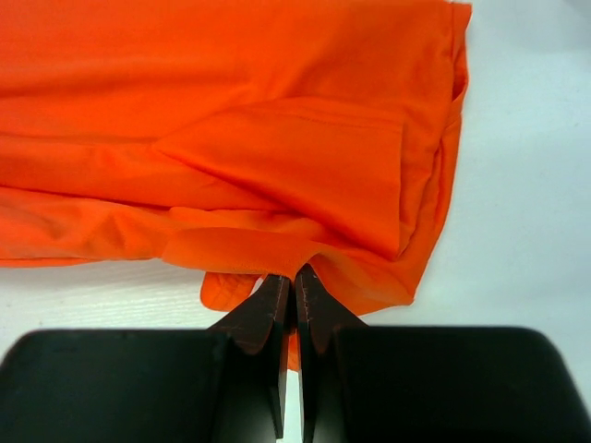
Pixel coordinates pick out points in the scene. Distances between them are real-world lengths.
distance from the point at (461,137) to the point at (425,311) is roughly 5.2 inches
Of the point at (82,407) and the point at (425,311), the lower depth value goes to the point at (82,407).
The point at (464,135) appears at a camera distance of 10.6 inches.
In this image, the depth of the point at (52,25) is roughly 10.1 inches.
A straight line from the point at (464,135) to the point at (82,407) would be 11.5 inches long.
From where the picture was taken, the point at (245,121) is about 9.5 inches away.
